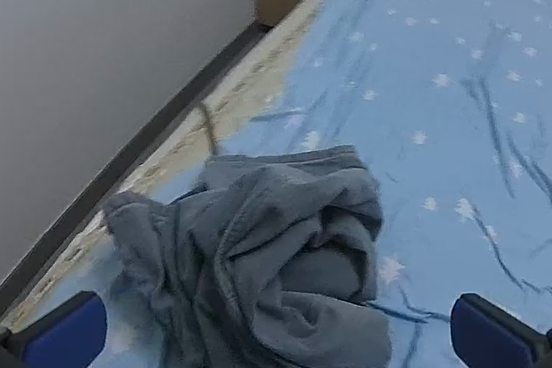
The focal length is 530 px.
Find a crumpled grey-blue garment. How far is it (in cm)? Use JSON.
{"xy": [266, 284], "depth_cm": 43.3}
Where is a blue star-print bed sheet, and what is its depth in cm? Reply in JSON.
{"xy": [480, 84], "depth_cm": 90.6}
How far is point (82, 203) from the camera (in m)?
1.35
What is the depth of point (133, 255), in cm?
50.7
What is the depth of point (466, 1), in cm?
113.2
